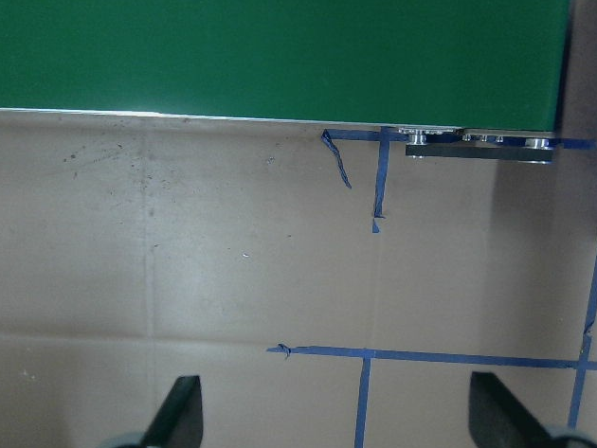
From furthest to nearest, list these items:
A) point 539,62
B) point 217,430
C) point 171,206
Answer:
1. point 217,430
2. point 171,206
3. point 539,62

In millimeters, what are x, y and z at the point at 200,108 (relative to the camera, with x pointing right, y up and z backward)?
(-86, 101, -386)

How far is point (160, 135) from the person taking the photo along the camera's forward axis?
464mm

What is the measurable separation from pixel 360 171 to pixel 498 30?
0.176m

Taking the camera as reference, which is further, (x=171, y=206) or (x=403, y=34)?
(x=171, y=206)

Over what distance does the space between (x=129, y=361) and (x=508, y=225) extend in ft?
1.464

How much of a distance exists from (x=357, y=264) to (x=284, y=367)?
0.144 meters

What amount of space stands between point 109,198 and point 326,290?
255mm

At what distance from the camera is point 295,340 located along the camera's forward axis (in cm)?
49.4

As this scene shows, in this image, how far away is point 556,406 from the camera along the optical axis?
1.620 feet

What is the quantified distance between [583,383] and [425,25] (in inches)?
16.60

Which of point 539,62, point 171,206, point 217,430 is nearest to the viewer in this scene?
point 539,62

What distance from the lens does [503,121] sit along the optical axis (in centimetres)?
37.7

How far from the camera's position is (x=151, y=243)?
1.586 ft

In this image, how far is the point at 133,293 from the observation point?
0.493 metres

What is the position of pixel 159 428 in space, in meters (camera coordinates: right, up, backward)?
(-0.036, -0.052, -0.113)

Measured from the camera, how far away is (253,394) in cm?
50.7

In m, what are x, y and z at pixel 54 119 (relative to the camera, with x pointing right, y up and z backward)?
(-0.257, 0.110, -0.465)

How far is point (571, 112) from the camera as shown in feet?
1.448

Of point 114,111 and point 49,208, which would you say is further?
point 49,208

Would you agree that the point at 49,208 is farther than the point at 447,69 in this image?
Yes

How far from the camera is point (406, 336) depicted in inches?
19.22

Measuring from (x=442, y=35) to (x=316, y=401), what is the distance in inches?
15.72
